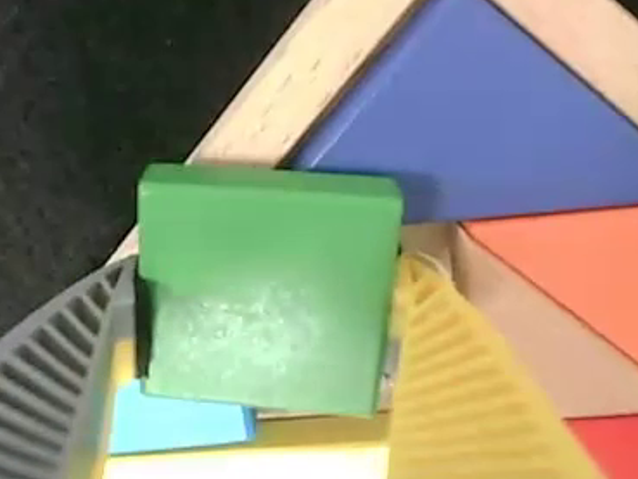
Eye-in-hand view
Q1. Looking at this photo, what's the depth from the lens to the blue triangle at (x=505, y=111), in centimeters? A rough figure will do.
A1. Estimated at 11 cm.

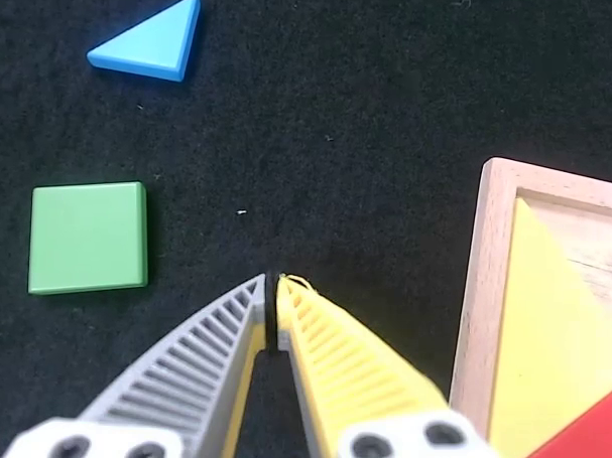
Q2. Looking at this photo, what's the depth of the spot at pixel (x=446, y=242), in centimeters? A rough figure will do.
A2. Estimated at 17 cm.

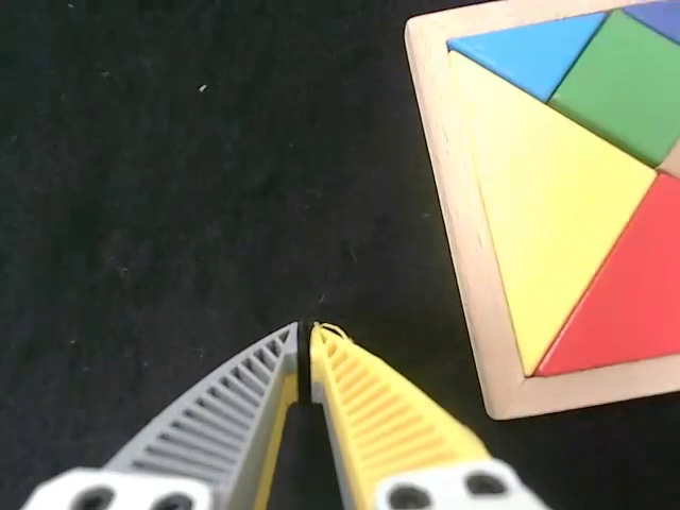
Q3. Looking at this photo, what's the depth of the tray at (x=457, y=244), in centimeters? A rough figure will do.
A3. Estimated at 14 cm.

